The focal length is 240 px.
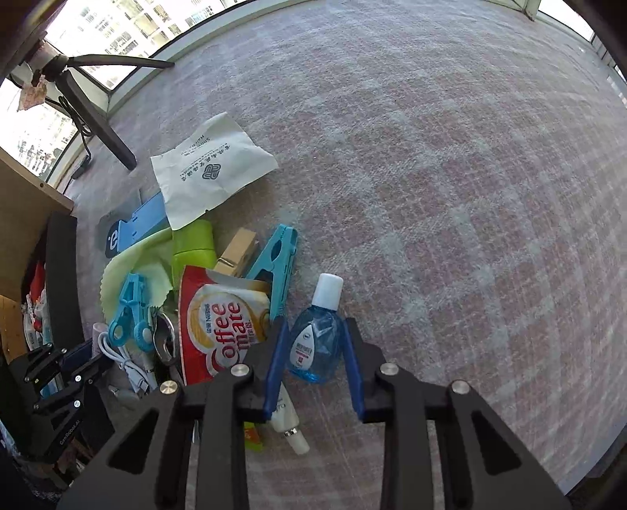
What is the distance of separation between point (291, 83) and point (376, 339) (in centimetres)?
20.0

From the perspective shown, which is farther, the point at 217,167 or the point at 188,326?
the point at 217,167

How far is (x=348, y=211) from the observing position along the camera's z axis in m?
0.136

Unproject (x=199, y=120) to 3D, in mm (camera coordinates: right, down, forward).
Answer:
(-103, -127, 173)

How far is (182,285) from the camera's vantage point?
96 millimetres

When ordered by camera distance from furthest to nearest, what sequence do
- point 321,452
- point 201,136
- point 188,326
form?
point 201,136 > point 321,452 > point 188,326

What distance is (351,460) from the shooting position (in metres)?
0.114

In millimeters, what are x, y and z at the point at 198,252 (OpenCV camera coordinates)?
(-67, -5, 128)

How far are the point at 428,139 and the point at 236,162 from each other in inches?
4.94

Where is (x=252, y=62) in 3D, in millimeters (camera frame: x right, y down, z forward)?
(-62, -199, 174)

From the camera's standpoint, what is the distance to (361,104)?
14.4cm

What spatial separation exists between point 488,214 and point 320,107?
13.6 centimetres

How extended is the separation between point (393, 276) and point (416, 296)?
0.057ft

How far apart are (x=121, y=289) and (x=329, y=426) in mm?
162

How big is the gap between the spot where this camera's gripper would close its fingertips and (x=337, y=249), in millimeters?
45

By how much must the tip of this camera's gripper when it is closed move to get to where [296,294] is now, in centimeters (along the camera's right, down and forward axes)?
(-1.1, -1.8, 0.6)

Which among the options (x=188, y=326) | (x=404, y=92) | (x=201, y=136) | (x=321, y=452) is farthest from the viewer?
(x=201, y=136)

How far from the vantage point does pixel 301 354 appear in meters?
0.105

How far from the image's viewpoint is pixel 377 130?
13.9cm

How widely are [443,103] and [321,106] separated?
0.094 m

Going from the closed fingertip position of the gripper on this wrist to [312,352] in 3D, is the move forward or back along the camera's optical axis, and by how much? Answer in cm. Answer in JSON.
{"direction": "back", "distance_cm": 2.5}

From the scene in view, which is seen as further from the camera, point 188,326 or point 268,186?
point 268,186

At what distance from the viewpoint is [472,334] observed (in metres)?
0.113

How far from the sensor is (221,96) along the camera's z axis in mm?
173

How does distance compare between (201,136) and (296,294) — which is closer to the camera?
(296,294)

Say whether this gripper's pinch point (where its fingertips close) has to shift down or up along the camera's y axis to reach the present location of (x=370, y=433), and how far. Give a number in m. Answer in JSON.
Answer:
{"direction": "down", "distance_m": 0.067}

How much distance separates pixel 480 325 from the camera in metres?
0.112
